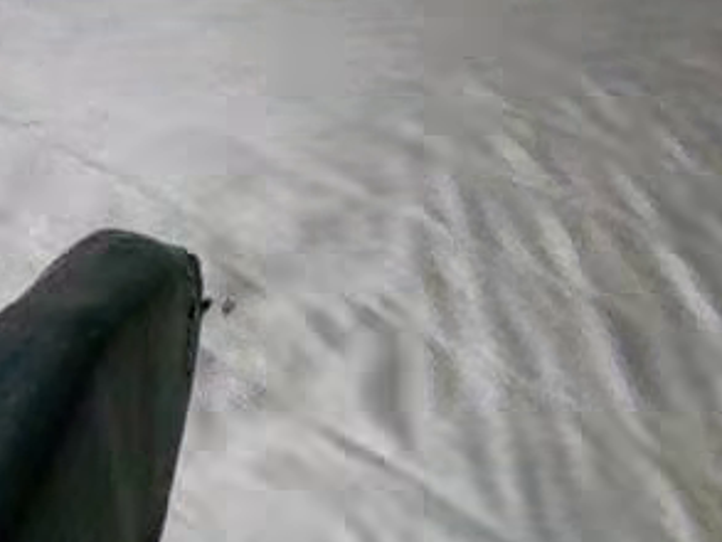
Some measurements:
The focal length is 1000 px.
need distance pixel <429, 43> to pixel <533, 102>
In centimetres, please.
15.1
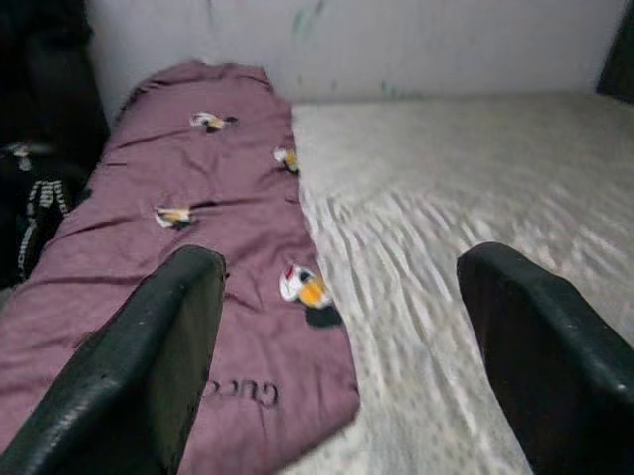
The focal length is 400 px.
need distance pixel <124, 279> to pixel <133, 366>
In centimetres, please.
60.3
